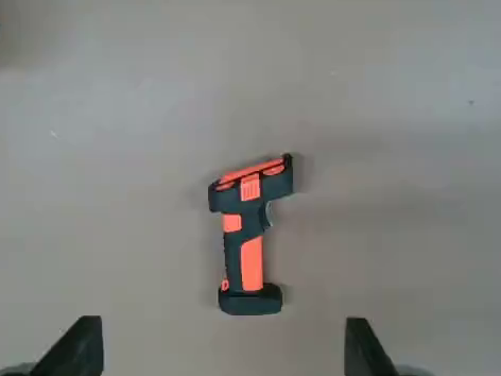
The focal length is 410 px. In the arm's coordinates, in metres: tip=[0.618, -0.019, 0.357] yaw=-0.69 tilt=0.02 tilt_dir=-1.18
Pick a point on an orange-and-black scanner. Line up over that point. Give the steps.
Orange-and-black scanner: at (247, 237)
Where the gripper would land: (240, 198)
Gap right in the image ≈ 0.008 m
Gap up in the image ≈ -0.047 m
Image right, in the arm's axes = (cos(yaw), sin(yaw)) = (cos(-0.69), sin(-0.69)) = (0.771, -0.637)
Image up, in the arm's axes = (-sin(yaw), cos(yaw)) = (0.637, 0.771)
Move = gap right · image right + gap up · image up = 0.008 · (0.771, -0.637) + (-0.047) · (0.637, 0.771) = (-0.024, -0.041) m
Goal = tip + move = (0.618, -0.019) + (-0.024, -0.041) = (0.594, -0.060) m
Length of the move = √((-0.024)² + (-0.041)²) = 0.048 m
Already lined up (within 0.02 m)? 0.048 ≥ 0.02, so no
